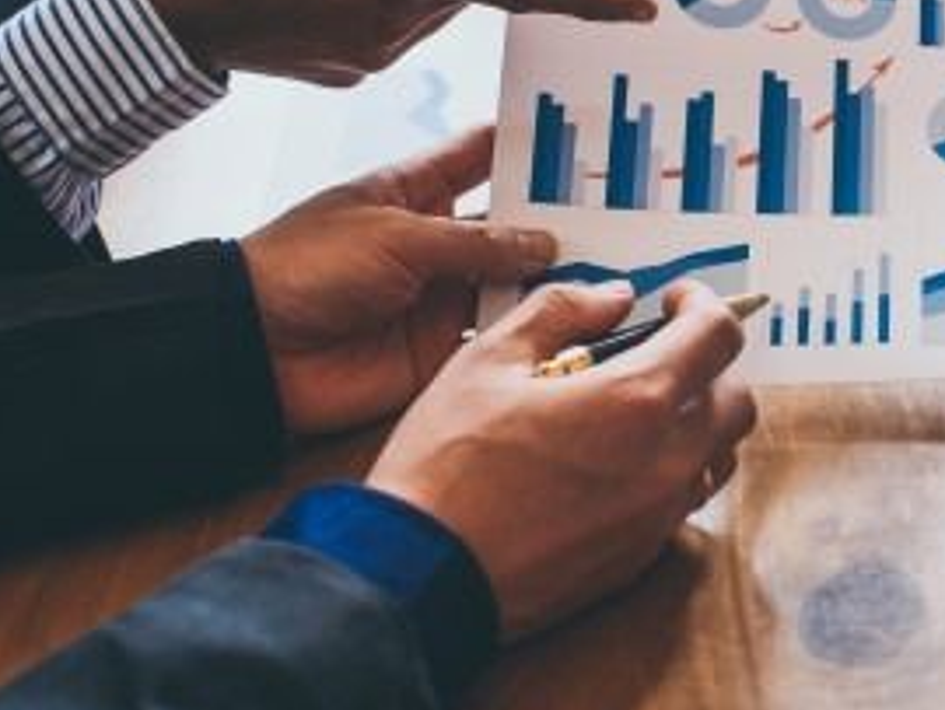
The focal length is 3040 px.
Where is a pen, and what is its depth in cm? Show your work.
Position in the image: (631, 341)
Endpoints: (533, 372), (768, 299)
Size in pixels = sqrt((768 - 533)^2 + (372 - 299)^2) = 246 px
Real size: about 8.5 cm
Depth = focal length * real size / size in pixels = 3040 * 8.5 / 246 = 105.0 cm
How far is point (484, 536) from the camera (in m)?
0.99
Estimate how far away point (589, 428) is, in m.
1.01
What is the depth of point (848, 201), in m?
1.14
